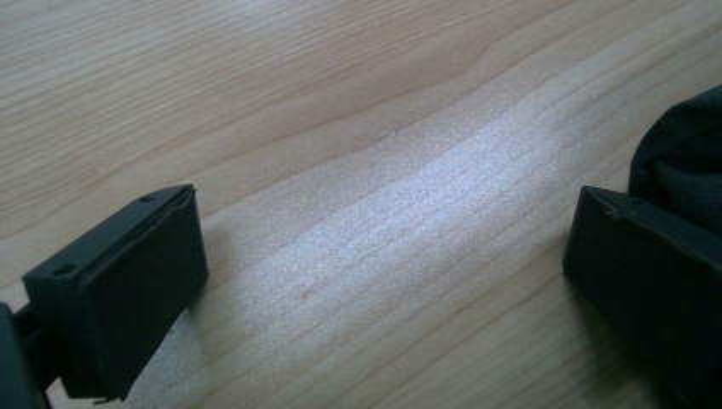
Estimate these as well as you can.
From the camera, how far is the cloth at 680,161, in millimetres? approx. 75 mm
need distance the cloth at 680,161 to the spot at 223,57
I need it in millimetres. approx. 128 mm
What's the distance from my viewpoint to the spot at 36,67, in millimetres? approx. 121 mm
What's the camera's distance to the spot at 104,207, in millimetres? approx. 103 mm
how far the spot at 717,161 from the spot at 94,372
I need it in millimetres. approx. 117 mm
How far away does the spot at 717,161 sit from the point where this was shot, in millimetres? approx. 71 mm
From the camera, how far is the spot at 484,348, in millimetres? approx. 90 mm
Distance from camera: which is greater, the spot at 94,372 or the spot at 653,203? the spot at 653,203
